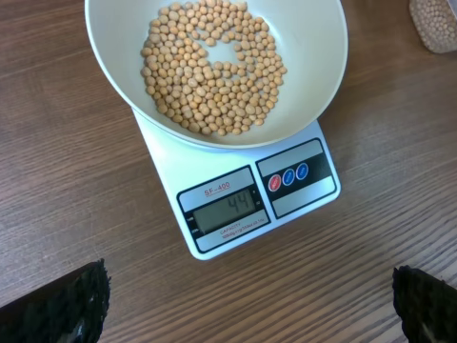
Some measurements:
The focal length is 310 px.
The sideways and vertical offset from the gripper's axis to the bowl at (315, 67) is 44 mm right and 40 mm up.
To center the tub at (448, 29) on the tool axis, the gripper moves 199 mm right and 65 mm up.
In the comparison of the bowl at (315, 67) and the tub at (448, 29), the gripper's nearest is the bowl.
